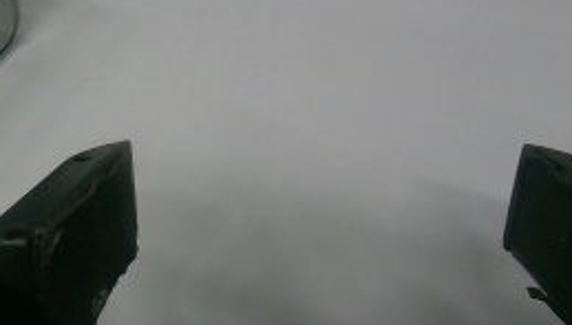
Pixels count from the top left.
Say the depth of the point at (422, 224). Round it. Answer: About 5 inches.
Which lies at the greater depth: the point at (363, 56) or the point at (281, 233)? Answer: The point at (363, 56).
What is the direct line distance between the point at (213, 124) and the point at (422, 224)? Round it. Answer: About 3 inches.
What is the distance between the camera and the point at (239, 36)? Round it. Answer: About 7 inches.
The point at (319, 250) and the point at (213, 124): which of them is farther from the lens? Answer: The point at (213, 124).
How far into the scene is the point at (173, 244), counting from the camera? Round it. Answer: About 5 inches.
